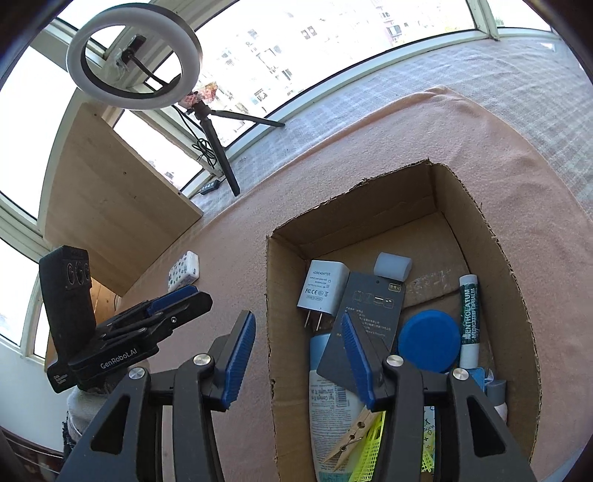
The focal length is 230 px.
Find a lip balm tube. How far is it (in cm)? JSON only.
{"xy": [469, 315], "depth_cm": 12.8}
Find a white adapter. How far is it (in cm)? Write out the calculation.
Position in the image: (322, 286)
Edge pixels: (302, 287), (340, 300)
Size in the image = √((340 − 302)² + (300 − 287)²) = 40 px
True size ≈ 3.6 cm
Distance = focal length × true size / size in the image = 230 × 3.6 / 40 = 20.7 cm
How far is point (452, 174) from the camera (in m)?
0.13
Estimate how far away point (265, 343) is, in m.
0.24
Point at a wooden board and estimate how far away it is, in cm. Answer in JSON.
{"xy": [111, 193], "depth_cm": 38.9}
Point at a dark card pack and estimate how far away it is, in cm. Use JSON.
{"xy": [371, 308], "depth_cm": 17.5}
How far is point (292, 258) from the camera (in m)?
0.23
